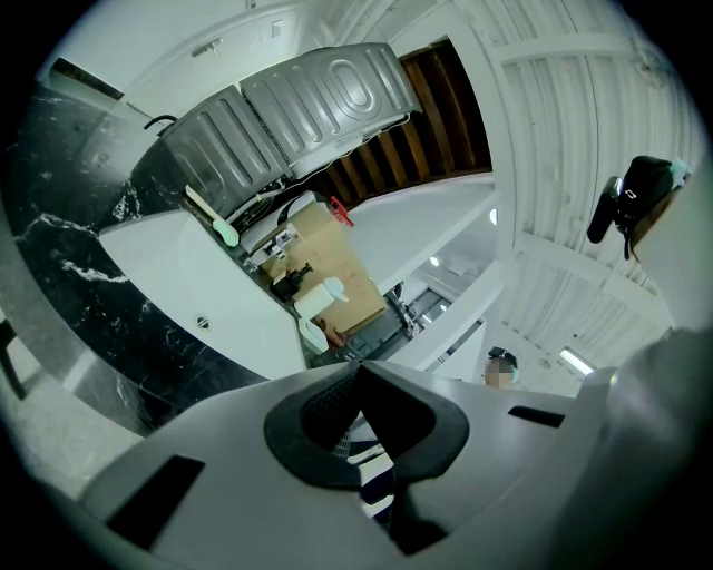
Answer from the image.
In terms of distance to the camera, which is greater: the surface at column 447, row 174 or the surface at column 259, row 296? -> the surface at column 447, row 174
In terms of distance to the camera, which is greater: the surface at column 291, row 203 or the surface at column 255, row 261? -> the surface at column 291, row 203
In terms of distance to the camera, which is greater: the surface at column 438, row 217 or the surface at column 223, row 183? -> the surface at column 438, row 217
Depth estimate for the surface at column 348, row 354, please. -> about 1.48 m
